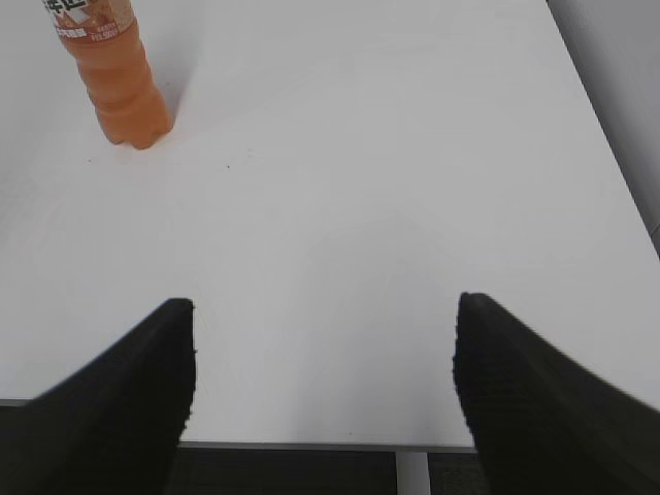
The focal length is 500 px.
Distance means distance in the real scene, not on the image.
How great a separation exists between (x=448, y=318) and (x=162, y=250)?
0.232 m

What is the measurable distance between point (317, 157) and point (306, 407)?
229 mm

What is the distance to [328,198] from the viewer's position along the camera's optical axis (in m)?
0.444

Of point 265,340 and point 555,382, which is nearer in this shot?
point 555,382

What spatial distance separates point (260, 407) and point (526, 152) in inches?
12.89

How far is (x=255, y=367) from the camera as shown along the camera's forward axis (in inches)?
13.98

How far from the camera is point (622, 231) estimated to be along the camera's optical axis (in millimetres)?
422

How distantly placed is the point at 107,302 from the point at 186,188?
0.120 meters

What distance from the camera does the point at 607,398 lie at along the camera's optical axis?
7.6cm

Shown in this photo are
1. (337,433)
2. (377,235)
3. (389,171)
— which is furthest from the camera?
(389,171)

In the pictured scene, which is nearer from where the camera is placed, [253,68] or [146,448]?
[146,448]

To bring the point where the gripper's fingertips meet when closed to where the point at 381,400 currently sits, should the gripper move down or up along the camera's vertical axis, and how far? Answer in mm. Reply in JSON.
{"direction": "down", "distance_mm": 91}

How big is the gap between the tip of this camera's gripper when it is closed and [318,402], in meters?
0.239

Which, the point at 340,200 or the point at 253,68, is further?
the point at 253,68

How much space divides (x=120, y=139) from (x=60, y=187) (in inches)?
2.63

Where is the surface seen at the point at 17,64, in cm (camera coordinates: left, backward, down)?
(34.2, -55.2, -17.7)

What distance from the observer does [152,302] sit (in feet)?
1.261

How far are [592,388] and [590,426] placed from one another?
0.039 ft

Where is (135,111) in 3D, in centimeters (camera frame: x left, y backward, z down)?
(17.2, -44.6, -10.2)

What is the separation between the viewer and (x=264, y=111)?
1.671 ft

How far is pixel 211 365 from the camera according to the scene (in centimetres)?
35.6

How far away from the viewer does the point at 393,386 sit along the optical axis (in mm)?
348

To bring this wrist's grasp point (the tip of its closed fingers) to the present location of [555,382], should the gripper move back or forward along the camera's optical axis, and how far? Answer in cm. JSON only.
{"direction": "back", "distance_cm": 4.0}

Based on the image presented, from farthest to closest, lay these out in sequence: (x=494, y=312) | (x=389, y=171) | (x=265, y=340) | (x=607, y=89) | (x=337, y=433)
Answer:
(x=607, y=89) → (x=389, y=171) → (x=265, y=340) → (x=337, y=433) → (x=494, y=312)

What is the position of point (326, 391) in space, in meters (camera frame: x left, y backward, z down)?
(0.004, -0.346, 0.111)

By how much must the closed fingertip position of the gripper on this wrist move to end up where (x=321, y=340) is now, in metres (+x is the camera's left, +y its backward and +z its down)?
(0.007, -0.246, 0.056)

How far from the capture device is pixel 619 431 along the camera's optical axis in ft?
0.221
